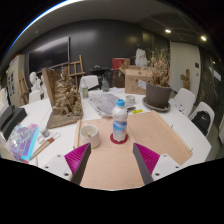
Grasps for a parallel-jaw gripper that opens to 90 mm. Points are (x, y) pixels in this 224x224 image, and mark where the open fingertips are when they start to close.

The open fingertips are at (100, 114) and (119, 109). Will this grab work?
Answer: No

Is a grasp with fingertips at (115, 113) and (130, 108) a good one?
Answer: No

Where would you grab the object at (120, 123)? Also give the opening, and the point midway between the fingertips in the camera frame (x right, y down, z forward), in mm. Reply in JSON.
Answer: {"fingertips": [[109, 107], [130, 106]], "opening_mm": 84, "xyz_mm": [30, -17, 348]}

